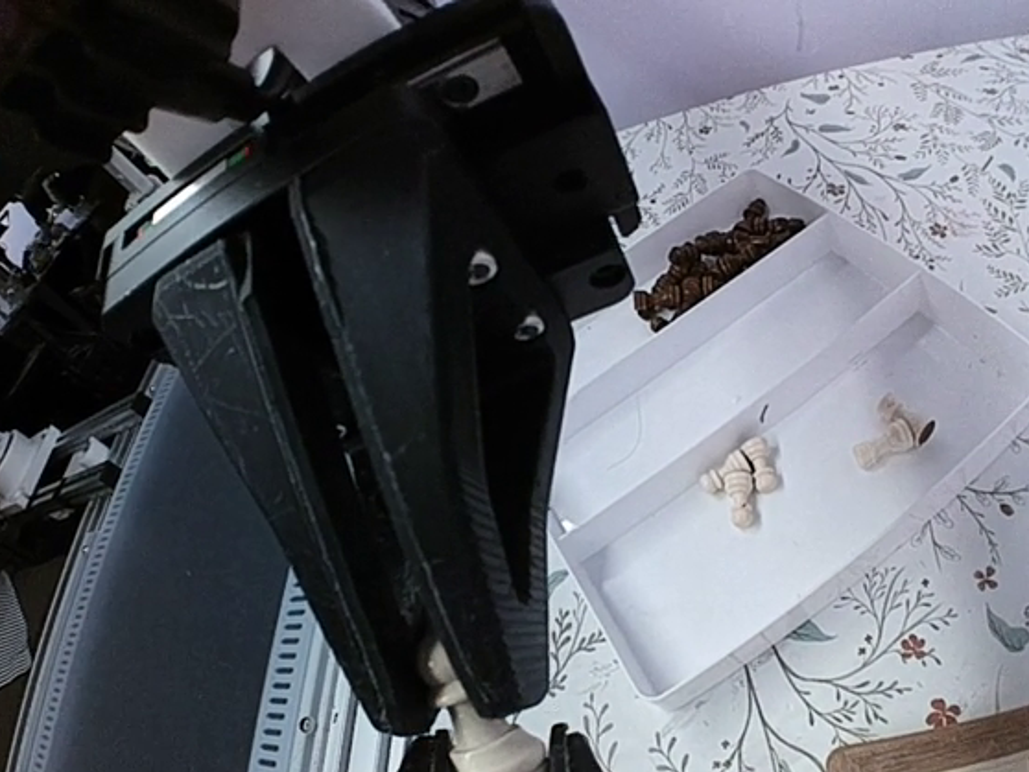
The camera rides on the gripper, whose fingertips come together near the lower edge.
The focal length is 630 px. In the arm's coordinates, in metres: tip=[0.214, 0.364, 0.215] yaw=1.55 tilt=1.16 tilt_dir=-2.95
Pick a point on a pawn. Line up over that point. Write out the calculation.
Pawn: pixel (498, 760)
Spot straight below the gripper: (499, 758)
Error right in the image ≈ 0.007 m
Error up in the image ≈ -0.003 m
Image right, in the arm's axes = (cos(yaw), sin(yaw)) = (cos(1.55), sin(1.55)) = (0.021, 1.000)
Image up, in the arm's axes = (-sin(yaw), cos(yaw)) = (-1.000, 0.021)
Move = error right × image right + error up × image up = 0.007 × (0.021, 1.000) + (-0.003) × (-1.000, 0.021) = (0.003, 0.007) m
New position = tip + move = (0.214, 0.364) + (0.003, 0.007) = (0.217, 0.371) m
Distance to move = √(0.003² + 0.007²) = 0.008 m
Already lined up (within 0.02 m)? 0.008 < 0.02, so yes
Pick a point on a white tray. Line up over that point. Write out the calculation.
White tray: pixel (834, 290)
Spot straight below the gripper: (499, 758)
Error right in the image ≈ 0.147 m
Error up in the image ≈ 0.272 m
Image right, in the arm's axes = (cos(yaw), sin(yaw)) = (cos(1.55), sin(1.55)) = (0.021, 1.000)
Image up, in the arm's axes = (-sin(yaw), cos(yaw)) = (-1.000, 0.021)
Move = error right × image right + error up × image up = 0.147 × (0.021, 1.000) + 0.272 × (-1.000, 0.021) = (-0.269, 0.153) m
New position = tip + move = (0.214, 0.364) + (-0.269, 0.153) = (-0.055, 0.517) m
Distance to move = √((-0.269)² + 0.153²) = 0.309 m
Already lined up (within 0.02 m)? 0.309 ≥ 0.02, so no
